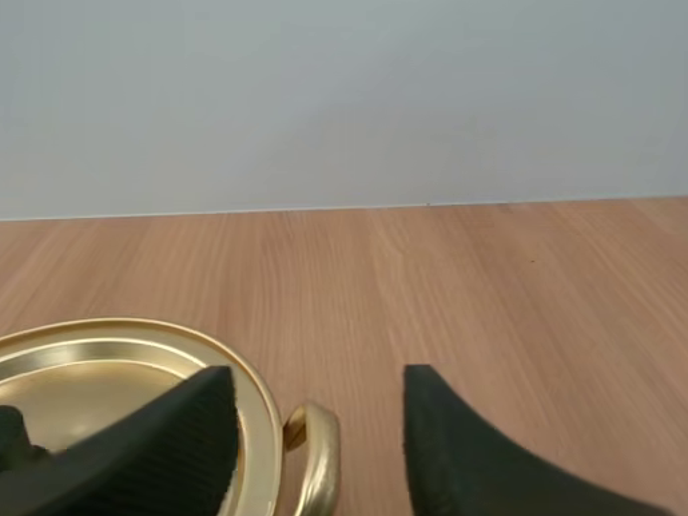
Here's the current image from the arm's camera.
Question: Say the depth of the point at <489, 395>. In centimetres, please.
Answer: About 29.6 centimetres.

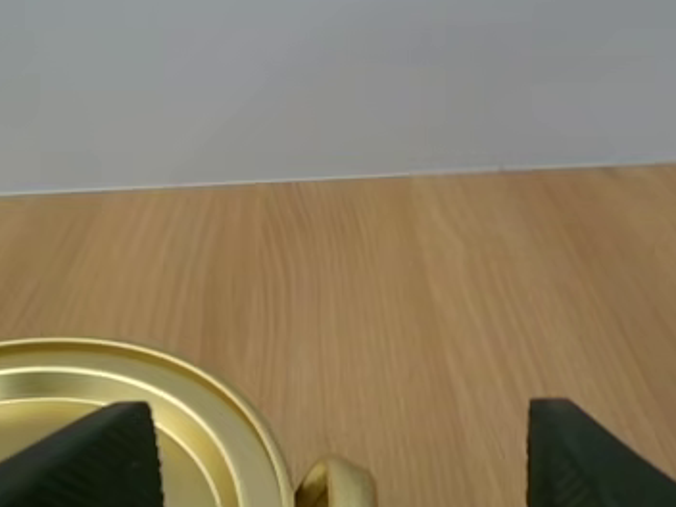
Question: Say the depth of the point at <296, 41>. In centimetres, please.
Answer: About 44.5 centimetres.

